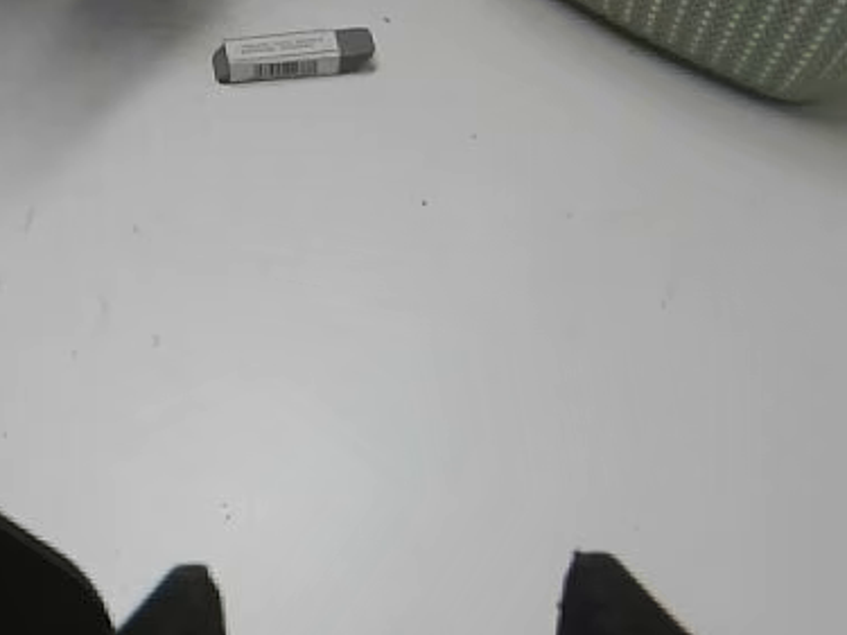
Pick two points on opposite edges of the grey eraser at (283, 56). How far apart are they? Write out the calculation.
Physical size ≈ 6.4 cm
Edge pixels: (213, 63), (372, 49)
Size in the image = sqrt((372 - 213)^2 + (63 - 49)^2) = 160 px
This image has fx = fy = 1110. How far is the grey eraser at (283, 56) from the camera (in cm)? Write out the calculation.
Depth = focal length * physical size / size in the image = 1110 * 6.4 / 160 = 44.4 cm
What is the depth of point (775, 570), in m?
0.361
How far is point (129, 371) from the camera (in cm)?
37.2
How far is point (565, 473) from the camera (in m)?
0.370
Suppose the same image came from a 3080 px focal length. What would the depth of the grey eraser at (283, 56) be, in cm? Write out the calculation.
Depth = focal length * physical size / size in the image = 3080 * 6.4 / 160 = 123.2 cm
